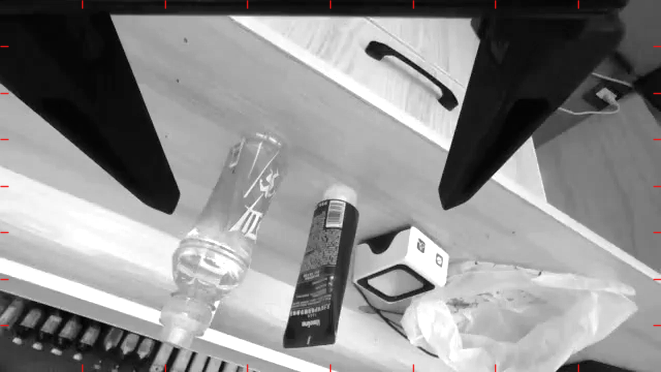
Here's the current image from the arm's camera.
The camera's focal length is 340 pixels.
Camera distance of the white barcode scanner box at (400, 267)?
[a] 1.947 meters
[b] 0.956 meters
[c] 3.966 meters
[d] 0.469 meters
[d]
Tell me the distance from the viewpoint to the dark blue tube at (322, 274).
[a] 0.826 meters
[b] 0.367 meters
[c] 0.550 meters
[b]
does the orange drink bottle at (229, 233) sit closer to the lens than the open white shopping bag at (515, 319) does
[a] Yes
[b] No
[a]
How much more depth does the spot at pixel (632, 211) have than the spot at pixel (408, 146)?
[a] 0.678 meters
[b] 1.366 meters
[a]
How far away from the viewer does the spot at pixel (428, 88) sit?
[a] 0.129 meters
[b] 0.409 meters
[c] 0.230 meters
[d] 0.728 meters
[b]
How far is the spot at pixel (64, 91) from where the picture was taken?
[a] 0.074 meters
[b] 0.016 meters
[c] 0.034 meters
[a]
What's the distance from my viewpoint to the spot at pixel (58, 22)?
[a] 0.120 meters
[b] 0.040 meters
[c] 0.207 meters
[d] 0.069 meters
[d]
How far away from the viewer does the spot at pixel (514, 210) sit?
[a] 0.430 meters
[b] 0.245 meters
[a]
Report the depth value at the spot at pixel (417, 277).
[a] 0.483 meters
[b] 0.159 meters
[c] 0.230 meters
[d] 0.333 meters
[a]
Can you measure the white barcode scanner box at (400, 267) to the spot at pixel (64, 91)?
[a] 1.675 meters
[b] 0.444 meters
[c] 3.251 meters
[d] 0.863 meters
[b]
